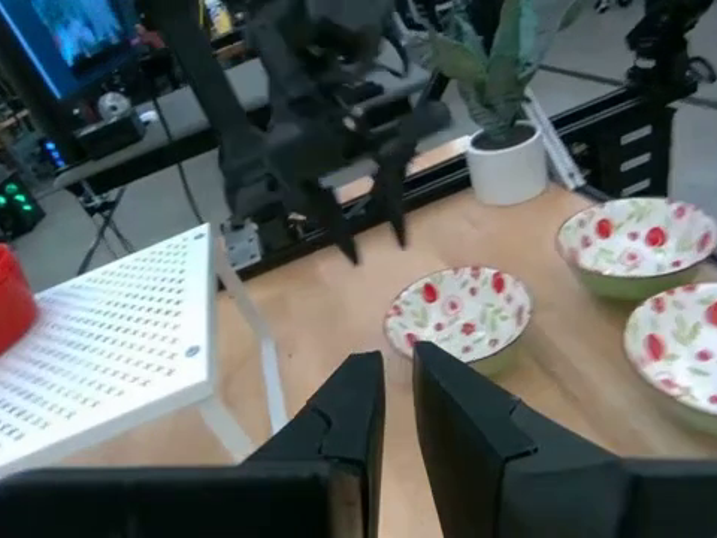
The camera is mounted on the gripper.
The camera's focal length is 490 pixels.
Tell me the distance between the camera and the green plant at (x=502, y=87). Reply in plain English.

Maybe 55.7cm.

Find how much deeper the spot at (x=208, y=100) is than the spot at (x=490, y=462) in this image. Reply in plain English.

My estimate is 52.1cm.

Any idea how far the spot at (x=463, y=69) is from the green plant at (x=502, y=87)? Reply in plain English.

About 5.0cm, straight-line.

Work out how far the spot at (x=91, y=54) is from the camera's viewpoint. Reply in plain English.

Roughly 105.5cm from the viewpoint.

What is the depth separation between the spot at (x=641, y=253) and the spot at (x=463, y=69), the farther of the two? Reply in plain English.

Around 9.7cm, I think.

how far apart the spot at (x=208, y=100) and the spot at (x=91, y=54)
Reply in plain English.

The distance is about 68.2cm.

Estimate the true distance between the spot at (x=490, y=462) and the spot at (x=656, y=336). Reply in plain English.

34.9cm

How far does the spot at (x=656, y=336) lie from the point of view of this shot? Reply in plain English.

I'd estimate 34.9cm.

